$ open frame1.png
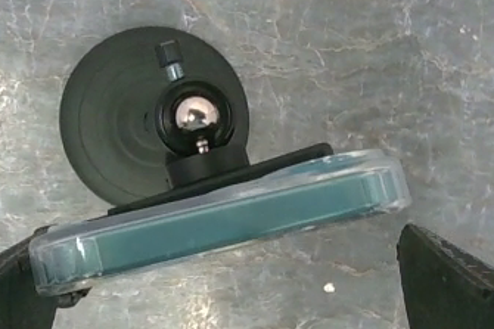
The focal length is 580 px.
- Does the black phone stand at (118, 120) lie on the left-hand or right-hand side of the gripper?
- Measured against the claw, the black phone stand at (118, 120) lies left.
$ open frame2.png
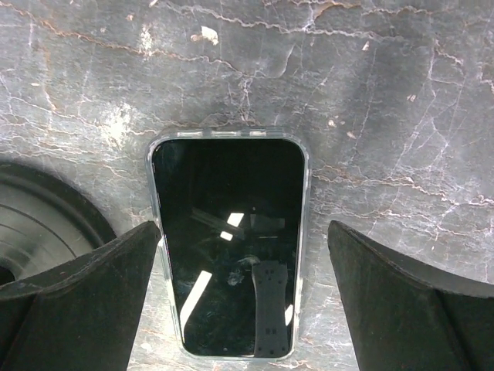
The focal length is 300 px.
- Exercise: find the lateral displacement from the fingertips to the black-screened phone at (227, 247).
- The lateral offset of the black-screened phone at (227, 247) from the gripper fingertips is 8 millimetres to the left.
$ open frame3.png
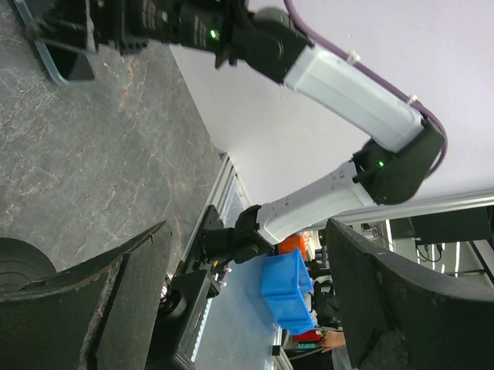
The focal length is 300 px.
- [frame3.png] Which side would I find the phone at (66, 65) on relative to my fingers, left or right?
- Aligning the TCP with the phone at (66, 65) requires a shift to the left.
